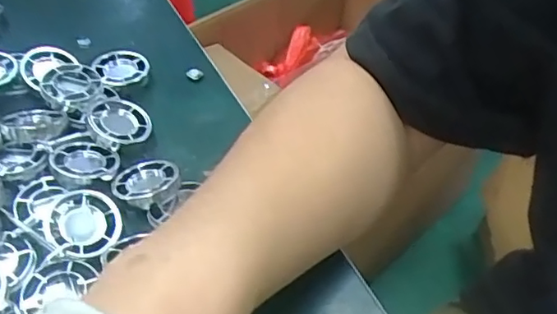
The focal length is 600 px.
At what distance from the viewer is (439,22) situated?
0.304 metres

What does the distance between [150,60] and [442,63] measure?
225 millimetres

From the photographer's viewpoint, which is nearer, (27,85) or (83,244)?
(83,244)

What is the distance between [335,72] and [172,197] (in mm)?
118

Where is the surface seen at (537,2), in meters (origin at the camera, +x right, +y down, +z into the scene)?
(0.116, -0.069, 0.268)

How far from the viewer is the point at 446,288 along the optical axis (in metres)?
1.303

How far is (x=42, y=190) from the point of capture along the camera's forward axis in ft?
1.123

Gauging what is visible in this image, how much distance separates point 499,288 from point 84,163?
30.2 cm

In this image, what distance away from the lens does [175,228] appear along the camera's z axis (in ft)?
0.725

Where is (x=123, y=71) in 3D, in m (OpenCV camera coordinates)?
(-0.111, -0.062, 0.428)

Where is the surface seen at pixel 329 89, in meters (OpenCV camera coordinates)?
(0.028, -0.037, 0.328)

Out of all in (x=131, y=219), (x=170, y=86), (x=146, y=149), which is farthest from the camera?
(x=170, y=86)

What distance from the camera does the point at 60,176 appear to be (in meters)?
0.347

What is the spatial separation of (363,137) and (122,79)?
0.622 feet

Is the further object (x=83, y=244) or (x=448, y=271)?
(x=448, y=271)

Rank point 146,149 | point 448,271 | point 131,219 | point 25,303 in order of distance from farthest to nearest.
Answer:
point 448,271 > point 146,149 > point 131,219 > point 25,303

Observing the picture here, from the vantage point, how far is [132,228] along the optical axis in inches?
12.96

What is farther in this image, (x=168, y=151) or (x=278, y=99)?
(x=168, y=151)

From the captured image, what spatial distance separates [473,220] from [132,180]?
1.133m

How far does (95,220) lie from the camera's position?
0.325m

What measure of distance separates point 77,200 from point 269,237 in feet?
0.484

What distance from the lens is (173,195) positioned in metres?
0.342

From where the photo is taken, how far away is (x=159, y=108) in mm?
407
